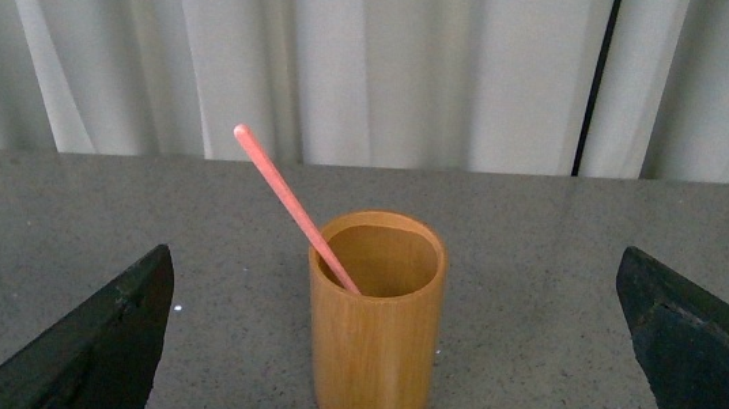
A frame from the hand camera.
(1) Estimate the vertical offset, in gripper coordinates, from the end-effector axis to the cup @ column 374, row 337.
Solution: It's 0.177 m down.
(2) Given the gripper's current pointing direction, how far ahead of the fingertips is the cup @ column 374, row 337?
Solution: I'd say 0.131 m.
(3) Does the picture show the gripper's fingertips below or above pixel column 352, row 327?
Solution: The gripper's fingertips appear above pixel column 352, row 327 in the picture.
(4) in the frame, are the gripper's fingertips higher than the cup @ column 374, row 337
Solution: Yes.
